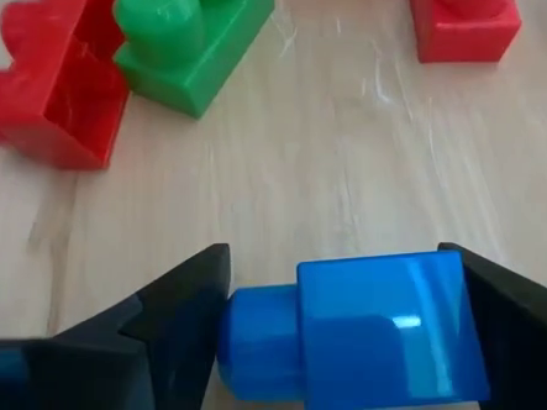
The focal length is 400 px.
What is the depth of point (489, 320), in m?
0.080
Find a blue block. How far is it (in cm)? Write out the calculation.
Position in the image: (352, 340)
Opposite edges: (220, 345), (473, 324)
Span in pixels = √((473 - 220)² + (345 - 324)²) = 254 px
Real span ≈ 5.4 cm
Distance from the camera = focal length × real span / span in pixels = 400 × 5.4 / 254 = 8.5 cm
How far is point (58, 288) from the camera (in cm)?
12.4
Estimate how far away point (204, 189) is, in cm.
13.6
